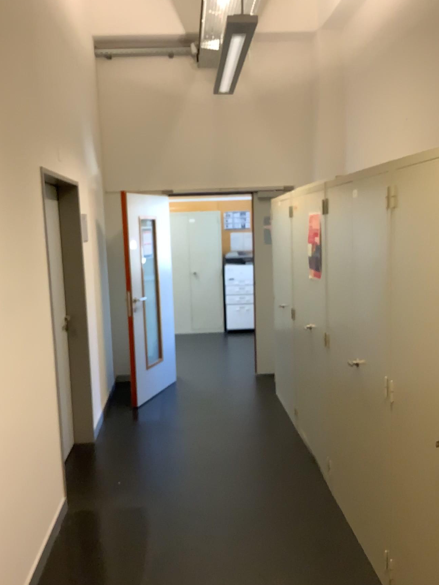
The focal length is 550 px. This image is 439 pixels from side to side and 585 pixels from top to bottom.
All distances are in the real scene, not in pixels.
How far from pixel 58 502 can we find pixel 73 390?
1.16 m

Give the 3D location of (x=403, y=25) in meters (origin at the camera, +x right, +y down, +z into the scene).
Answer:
(1.30, -1.89, 3.88)

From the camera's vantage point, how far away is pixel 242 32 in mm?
3616

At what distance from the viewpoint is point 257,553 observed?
9.10 feet

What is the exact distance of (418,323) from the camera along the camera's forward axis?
78.1 inches

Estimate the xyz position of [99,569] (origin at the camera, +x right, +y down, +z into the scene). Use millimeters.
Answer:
(-595, 1369, 2697)

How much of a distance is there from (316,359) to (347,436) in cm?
75

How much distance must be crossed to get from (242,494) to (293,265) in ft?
5.68

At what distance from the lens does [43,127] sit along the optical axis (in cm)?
309

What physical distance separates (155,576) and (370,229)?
192cm

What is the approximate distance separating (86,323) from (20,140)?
85.4 inches

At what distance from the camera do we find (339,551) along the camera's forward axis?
277 centimetres

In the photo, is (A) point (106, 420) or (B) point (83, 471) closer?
(B) point (83, 471)

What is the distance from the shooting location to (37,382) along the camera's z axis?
274 cm

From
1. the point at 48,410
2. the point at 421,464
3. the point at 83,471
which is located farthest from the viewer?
the point at 83,471

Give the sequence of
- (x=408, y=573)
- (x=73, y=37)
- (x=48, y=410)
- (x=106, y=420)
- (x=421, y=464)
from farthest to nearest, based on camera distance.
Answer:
(x=106, y=420), (x=73, y=37), (x=48, y=410), (x=408, y=573), (x=421, y=464)

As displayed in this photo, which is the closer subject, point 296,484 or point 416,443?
point 416,443

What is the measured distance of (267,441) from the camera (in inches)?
167

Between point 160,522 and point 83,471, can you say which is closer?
point 160,522

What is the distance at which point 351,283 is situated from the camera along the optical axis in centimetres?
276

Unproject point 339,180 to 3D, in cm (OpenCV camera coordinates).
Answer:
(63, -59, 289)

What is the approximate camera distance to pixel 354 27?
16.3ft

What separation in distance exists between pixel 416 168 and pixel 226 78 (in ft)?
7.73
